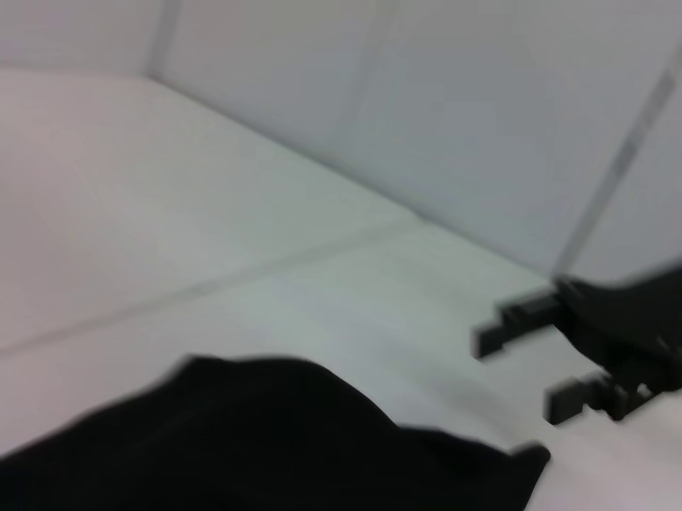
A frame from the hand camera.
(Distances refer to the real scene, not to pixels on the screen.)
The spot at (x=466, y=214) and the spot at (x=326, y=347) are 46.2 centimeters apart.
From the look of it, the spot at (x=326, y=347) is 48.7 centimeters from the camera.
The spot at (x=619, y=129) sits 77.1 centimeters from the camera.
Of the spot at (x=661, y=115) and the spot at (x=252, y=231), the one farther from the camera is the spot at (x=661, y=115).
